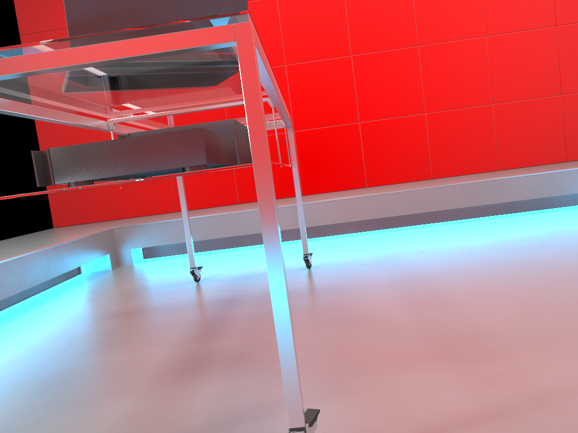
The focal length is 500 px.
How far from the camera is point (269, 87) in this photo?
1121 millimetres

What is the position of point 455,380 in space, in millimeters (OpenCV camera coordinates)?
(335, 330, 1004)

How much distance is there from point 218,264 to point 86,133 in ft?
6.15

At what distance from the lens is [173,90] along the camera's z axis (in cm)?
119

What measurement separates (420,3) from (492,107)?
0.94 meters

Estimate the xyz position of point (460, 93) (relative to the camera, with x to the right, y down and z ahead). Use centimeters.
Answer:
(128, -92, 374)

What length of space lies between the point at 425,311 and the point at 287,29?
113 inches

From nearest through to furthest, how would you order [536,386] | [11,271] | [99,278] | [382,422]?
1. [382,422]
2. [536,386]
3. [11,271]
4. [99,278]

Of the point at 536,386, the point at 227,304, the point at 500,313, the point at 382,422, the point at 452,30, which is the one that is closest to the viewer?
the point at 382,422

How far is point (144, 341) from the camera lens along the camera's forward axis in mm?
1531

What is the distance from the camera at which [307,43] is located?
3.75 meters

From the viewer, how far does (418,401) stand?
0.94 m

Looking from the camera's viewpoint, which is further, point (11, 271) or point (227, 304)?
point (11, 271)

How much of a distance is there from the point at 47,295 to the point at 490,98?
3245 mm

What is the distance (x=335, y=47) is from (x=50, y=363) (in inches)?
120

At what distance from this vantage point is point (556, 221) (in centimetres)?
271

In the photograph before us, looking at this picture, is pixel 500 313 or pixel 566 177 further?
pixel 566 177

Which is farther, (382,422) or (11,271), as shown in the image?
(11,271)

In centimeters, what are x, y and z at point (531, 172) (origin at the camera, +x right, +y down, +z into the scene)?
(153, -28, 316)

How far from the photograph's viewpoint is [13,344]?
1.70m

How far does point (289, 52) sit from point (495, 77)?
1.54 m

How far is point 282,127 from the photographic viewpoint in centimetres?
222

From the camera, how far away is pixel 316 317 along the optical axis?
1.55 meters
